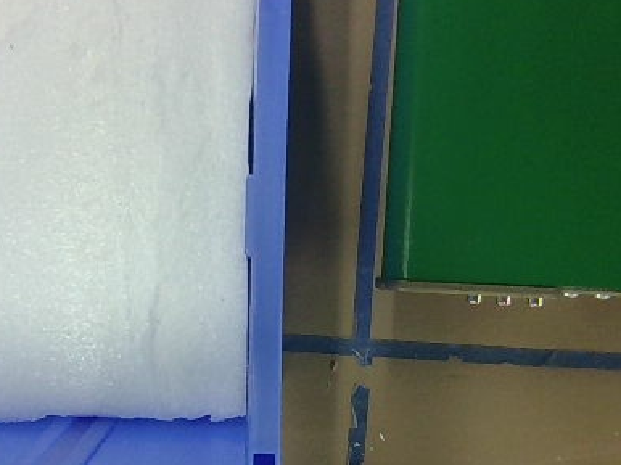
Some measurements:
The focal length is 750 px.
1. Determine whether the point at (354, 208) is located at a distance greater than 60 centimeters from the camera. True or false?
False
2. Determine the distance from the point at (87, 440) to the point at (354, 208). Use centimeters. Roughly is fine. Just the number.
19
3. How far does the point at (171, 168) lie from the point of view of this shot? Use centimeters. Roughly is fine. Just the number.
37
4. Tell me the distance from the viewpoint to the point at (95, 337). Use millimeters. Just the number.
369
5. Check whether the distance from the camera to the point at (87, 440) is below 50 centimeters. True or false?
True
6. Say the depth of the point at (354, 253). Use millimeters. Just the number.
413
